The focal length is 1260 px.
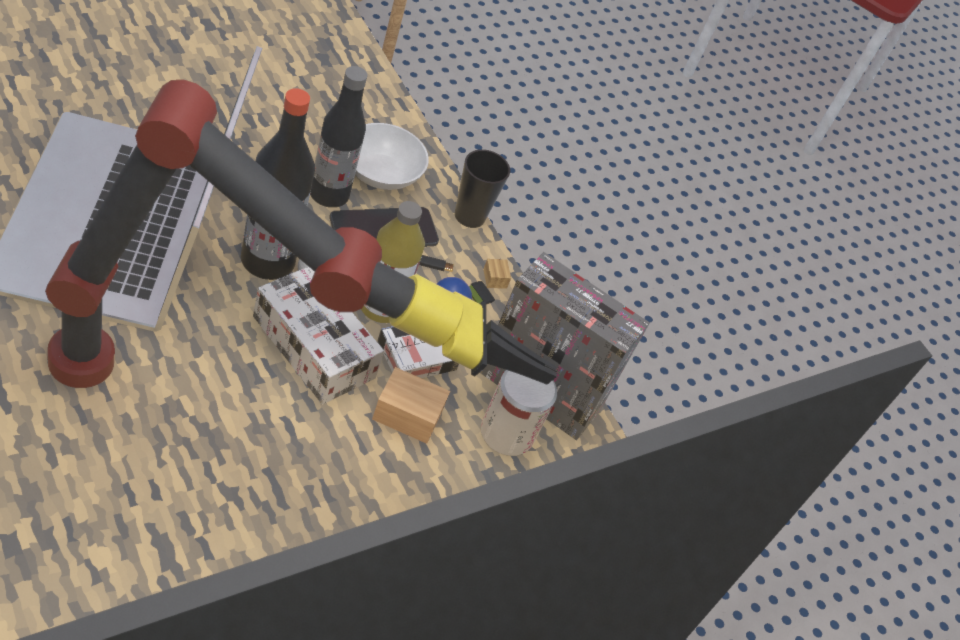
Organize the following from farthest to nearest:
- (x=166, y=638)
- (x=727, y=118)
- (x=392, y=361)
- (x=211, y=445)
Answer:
1. (x=727, y=118)
2. (x=392, y=361)
3. (x=211, y=445)
4. (x=166, y=638)

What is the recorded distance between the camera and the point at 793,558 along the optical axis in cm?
244.9

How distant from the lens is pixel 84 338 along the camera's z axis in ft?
4.888

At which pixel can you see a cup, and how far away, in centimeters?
(480, 186), 180.1 centimeters

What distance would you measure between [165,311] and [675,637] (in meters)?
0.793

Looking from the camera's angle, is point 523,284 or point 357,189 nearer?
point 523,284

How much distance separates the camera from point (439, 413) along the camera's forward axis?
1.596 m

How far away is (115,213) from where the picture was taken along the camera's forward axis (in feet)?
4.312

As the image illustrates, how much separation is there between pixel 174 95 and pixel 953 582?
6.369ft

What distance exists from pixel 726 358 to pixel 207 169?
172.4 cm

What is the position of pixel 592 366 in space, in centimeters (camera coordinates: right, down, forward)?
(14.1, 5.8, 157.9)

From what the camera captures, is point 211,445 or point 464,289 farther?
point 464,289

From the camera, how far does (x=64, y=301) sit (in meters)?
1.423

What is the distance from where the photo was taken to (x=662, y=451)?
1.076 metres

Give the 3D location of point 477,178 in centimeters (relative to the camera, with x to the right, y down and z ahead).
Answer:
(-0.4, -20.2, 179.3)

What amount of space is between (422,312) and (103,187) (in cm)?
65.4

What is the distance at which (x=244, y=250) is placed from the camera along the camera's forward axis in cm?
170.6

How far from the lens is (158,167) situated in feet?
4.106
